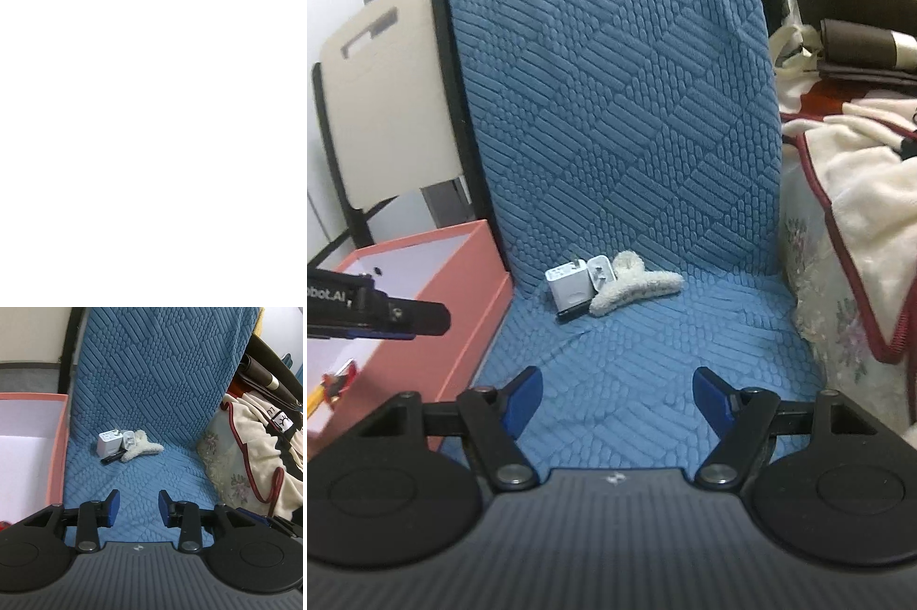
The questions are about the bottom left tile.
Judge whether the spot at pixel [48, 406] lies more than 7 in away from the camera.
yes
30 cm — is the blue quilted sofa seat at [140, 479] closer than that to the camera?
no
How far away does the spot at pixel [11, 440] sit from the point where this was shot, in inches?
approximately 12.2 in
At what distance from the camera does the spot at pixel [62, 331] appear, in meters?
approximately 0.228 m
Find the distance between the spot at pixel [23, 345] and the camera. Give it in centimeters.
approximately 21.8 cm
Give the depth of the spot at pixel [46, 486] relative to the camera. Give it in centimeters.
approximately 28.6 cm
